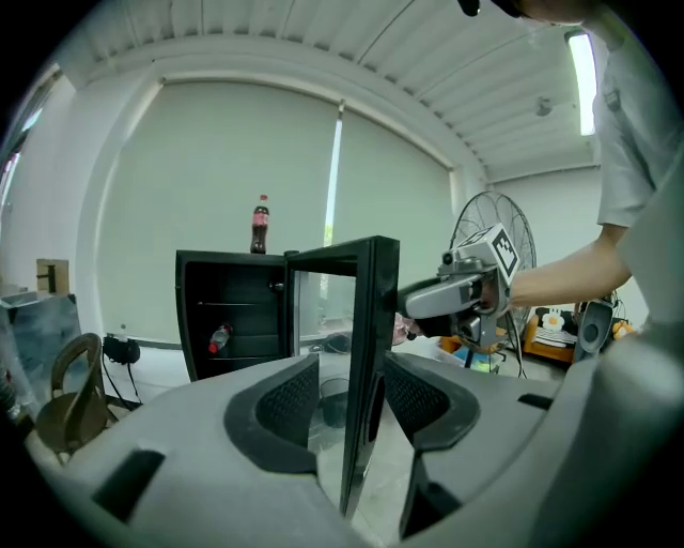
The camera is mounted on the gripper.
* **range the spot at (352, 183) to the spot at (331, 197) (inches):** 9
* **further back: the spot at (426, 307) or the spot at (352, 183):** spot at (352, 183)
* **nearer item, the spot at (471, 168) vs the spot at (331, 197):** spot at (331, 197)
* **camera depth of the spot at (469, 335) (inches):** 7
* **the spot at (309, 193) z-depth (inches):** 42
* **camera-to-spot at (389, 125) distance (inches):** 52
